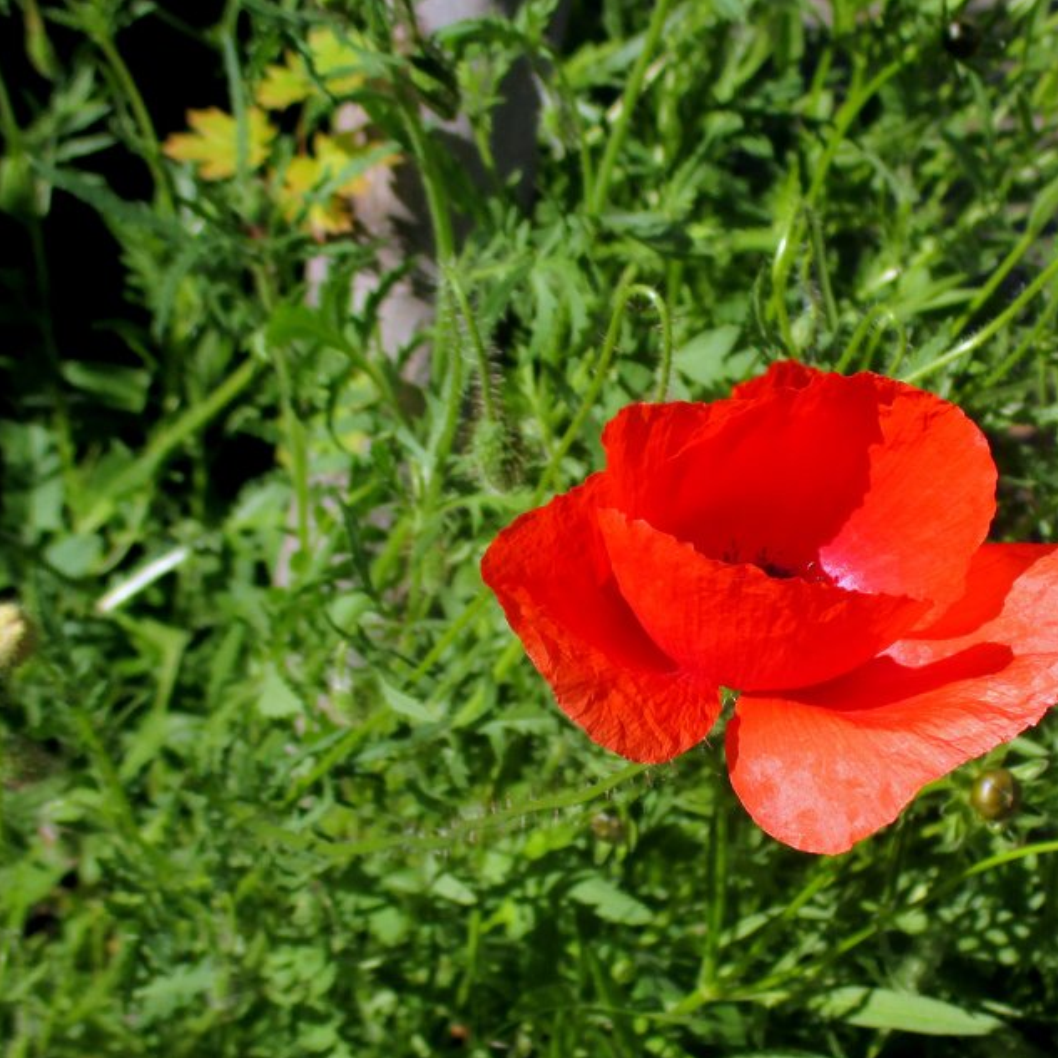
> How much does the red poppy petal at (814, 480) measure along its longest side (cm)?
6.5 centimetres
